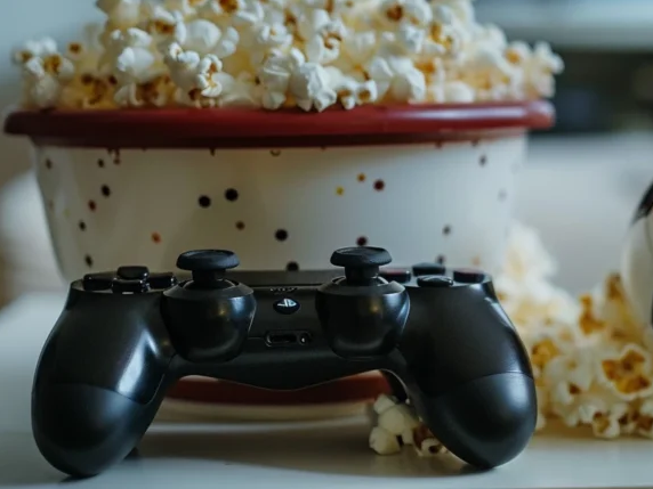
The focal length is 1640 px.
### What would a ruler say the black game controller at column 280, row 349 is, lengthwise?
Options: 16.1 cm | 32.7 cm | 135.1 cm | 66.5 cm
16.1 cm

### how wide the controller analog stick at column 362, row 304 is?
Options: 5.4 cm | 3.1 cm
3.1 cm

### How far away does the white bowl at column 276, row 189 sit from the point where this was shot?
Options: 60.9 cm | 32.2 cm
60.9 cm

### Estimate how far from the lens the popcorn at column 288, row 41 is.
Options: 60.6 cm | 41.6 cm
60.6 cm

